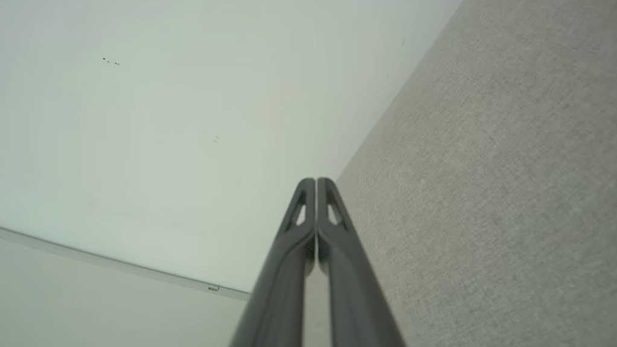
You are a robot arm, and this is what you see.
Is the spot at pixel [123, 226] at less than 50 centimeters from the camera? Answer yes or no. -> no
